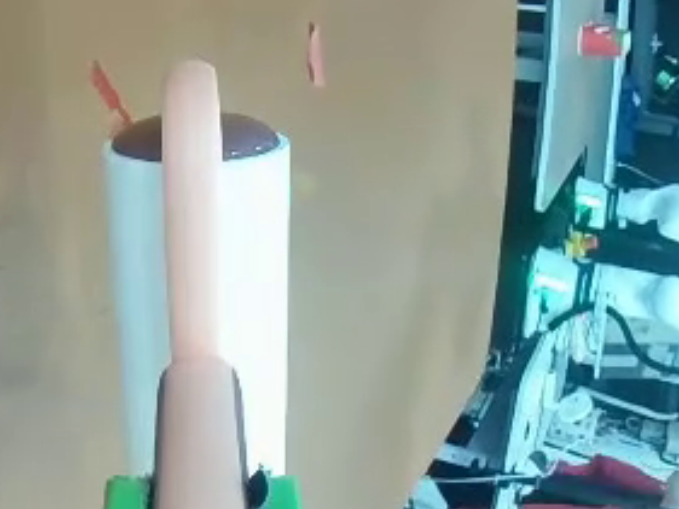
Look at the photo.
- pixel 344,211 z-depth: 20.3 inches
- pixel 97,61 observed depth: 11.0 inches
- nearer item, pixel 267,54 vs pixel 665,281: pixel 267,54
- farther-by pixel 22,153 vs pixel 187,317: 3.9 inches
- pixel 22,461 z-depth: 10.6 inches
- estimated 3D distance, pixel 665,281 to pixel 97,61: 74.7 inches
